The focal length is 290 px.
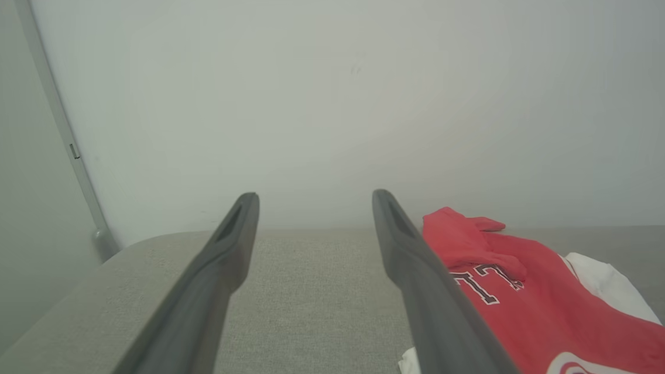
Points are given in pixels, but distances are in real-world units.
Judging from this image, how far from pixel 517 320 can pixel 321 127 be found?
1.545ft

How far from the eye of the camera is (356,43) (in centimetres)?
54.3

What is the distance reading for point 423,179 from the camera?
64.2cm

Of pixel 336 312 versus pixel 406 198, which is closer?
pixel 336 312

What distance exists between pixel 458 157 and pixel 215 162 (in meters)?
0.540

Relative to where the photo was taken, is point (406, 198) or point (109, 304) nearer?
point (109, 304)

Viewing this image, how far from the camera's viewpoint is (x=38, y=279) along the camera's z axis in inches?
21.49

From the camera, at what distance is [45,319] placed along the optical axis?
0.324 metres

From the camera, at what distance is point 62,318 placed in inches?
12.72

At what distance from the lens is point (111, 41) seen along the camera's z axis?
1.807ft

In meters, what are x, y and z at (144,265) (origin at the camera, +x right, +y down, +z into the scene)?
(-0.275, 0.115, 0.411)

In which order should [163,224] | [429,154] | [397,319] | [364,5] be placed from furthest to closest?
[163,224], [429,154], [364,5], [397,319]

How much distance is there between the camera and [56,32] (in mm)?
544

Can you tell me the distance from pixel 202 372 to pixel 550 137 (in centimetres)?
74.1

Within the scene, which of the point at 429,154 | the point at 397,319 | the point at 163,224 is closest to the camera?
the point at 397,319

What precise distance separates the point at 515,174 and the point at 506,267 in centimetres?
38.4

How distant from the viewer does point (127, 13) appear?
1.740ft

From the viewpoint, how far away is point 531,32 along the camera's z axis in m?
0.522

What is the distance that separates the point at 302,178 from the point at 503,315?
1.551 feet

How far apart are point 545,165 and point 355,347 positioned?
600 mm

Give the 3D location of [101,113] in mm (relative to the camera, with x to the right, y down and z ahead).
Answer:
(-514, -164, 609)

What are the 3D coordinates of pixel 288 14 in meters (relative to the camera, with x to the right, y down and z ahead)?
(-0.084, -0.328, 0.527)

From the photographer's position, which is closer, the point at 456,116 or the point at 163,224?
the point at 456,116
